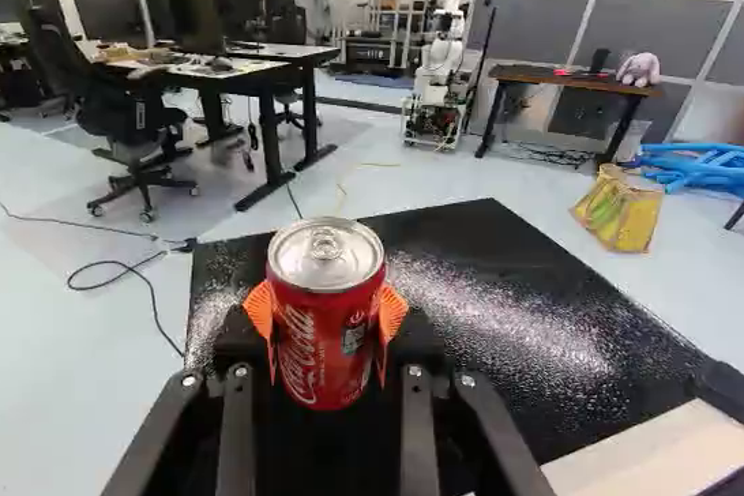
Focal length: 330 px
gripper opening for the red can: 4.9 centimetres.
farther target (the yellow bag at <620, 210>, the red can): The yellow bag.
